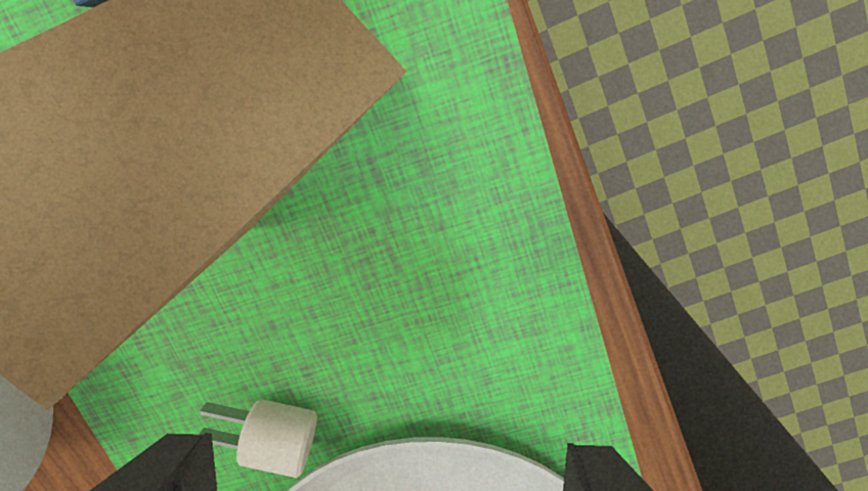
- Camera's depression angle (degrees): 70
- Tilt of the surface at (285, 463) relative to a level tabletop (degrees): 2
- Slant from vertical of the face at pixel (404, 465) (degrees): 90
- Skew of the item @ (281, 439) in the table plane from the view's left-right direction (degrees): 13
